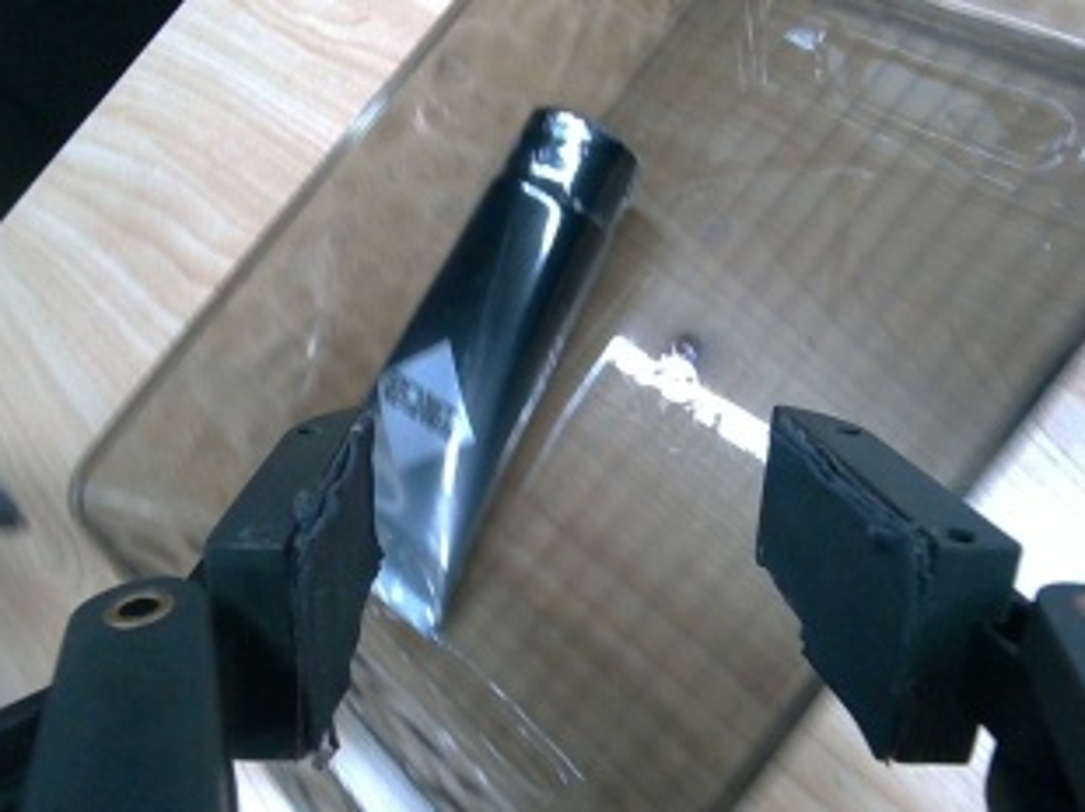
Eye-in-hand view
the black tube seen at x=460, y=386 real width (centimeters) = 4.2
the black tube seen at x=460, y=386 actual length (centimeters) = 13.9
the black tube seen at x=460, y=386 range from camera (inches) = 8.3
